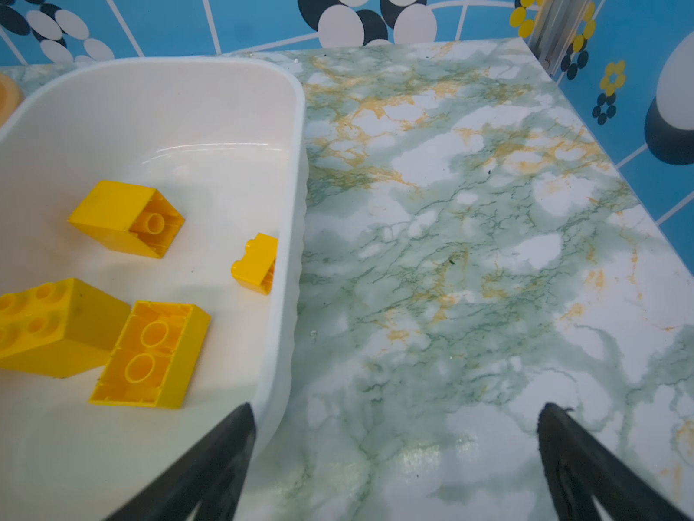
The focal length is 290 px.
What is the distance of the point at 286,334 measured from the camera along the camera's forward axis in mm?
135

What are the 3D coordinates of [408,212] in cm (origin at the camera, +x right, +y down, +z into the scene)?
(5.0, -3.6, 22.1)

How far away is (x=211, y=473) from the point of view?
0.269ft

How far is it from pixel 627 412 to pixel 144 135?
37.0 cm

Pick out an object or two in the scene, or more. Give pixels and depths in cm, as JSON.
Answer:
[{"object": "white tub", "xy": [159, 113], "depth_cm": 24.0}]

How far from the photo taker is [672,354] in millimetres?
152

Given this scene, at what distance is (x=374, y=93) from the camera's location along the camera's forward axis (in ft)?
0.960

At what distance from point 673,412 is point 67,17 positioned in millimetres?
603

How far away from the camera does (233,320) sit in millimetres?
195

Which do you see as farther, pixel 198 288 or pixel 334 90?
pixel 334 90

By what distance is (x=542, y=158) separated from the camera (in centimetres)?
23.4

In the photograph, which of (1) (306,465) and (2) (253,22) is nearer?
(1) (306,465)

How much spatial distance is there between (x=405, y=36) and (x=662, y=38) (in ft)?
0.859

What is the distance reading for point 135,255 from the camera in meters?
0.223

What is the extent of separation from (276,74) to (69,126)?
0.133m

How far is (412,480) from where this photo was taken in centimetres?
14.7

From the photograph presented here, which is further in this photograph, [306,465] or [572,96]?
[572,96]

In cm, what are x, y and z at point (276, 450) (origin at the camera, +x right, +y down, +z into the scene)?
(-3.4, 9.2, 16.2)
